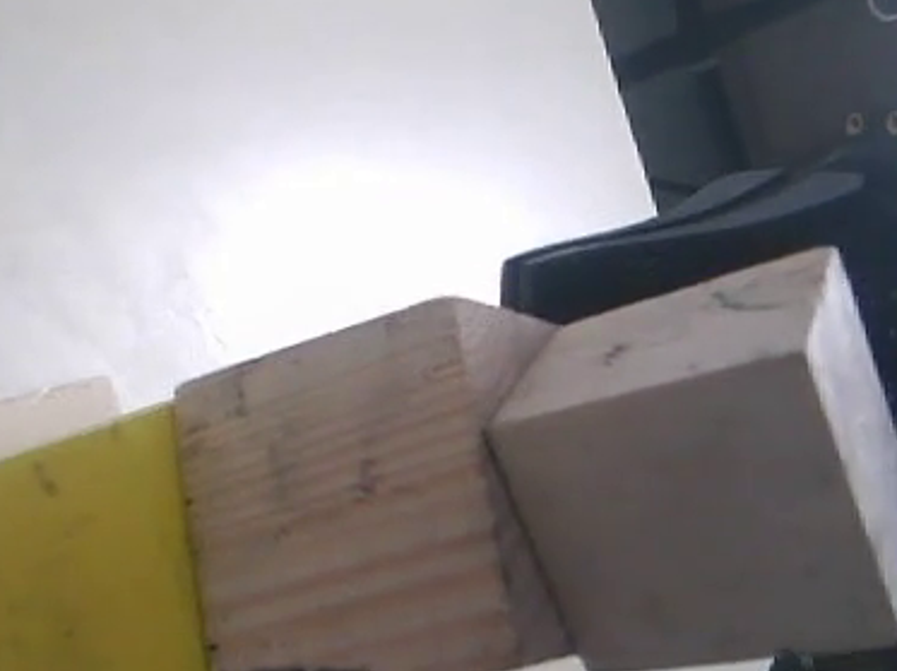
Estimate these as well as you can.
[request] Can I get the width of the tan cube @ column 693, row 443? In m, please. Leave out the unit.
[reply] 0.05
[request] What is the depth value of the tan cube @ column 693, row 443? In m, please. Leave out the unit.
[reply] 0.14
